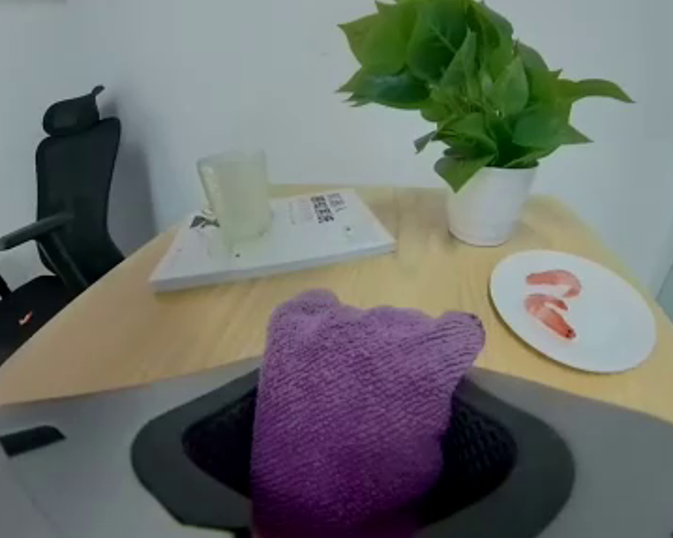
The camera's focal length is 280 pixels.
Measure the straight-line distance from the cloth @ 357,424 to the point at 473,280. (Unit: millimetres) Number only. 221
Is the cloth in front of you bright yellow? No, it's purple.
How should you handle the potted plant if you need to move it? Grip it gently by the pot and keep it upright, without pulling on the leaves.
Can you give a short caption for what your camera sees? Purple cloth held before a wooden table
